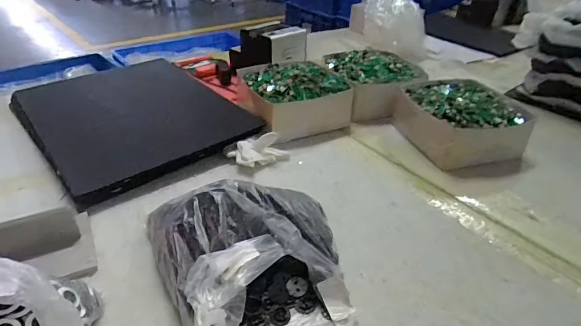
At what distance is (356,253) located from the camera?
56.7 centimetres

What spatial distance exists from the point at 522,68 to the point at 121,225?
1229 millimetres

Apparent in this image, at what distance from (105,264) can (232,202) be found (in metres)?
0.20

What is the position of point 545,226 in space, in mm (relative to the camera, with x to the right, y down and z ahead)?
(410, 103, 630)

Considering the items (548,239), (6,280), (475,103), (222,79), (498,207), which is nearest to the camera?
(6,280)

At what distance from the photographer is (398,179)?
0.73 metres

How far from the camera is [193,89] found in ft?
2.90

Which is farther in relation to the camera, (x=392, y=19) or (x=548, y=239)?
(x=392, y=19)

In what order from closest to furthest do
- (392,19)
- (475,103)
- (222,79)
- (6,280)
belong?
1. (6,280)
2. (475,103)
3. (222,79)
4. (392,19)

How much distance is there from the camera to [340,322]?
0.47 m

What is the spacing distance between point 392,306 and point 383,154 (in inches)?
14.57

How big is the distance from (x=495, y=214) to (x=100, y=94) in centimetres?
77.6

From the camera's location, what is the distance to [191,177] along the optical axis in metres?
0.70

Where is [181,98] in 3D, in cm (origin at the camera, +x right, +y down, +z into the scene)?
(-23.3, -13.8, 84.0)

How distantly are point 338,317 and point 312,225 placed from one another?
0.391 feet

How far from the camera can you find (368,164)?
76.1cm

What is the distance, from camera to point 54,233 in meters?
0.53

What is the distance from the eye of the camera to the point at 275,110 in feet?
2.52

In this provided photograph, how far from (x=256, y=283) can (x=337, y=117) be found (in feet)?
1.49

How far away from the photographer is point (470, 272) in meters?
0.56

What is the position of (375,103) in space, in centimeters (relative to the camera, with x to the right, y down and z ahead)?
(18.7, -13.3, 86.7)

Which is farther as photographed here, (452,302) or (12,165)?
(12,165)

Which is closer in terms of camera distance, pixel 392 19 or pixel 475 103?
pixel 475 103
